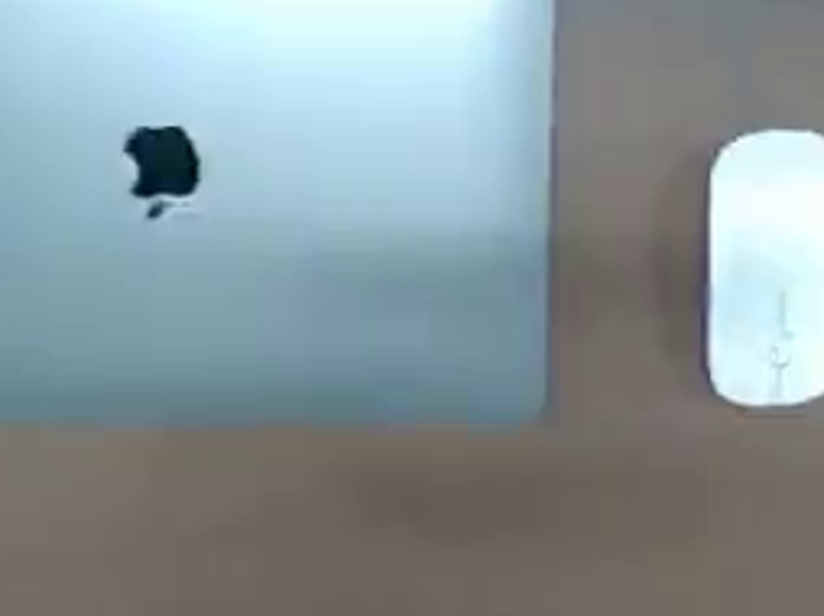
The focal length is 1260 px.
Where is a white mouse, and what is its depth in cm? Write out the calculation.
Pixel: (783, 267)
Edge pixels: (781, 131), (781, 406)
Size in the image = 406 - 131 = 275 px
Real size ≈ 11.2 cm
Depth = focal length · real size / size in the image = 1260 · 11.2 / 275 = 51.3 cm
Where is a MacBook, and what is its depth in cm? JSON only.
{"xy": [160, 147], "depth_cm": 49.3}
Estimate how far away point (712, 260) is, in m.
0.502
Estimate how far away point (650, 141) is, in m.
0.501
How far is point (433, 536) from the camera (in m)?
0.545
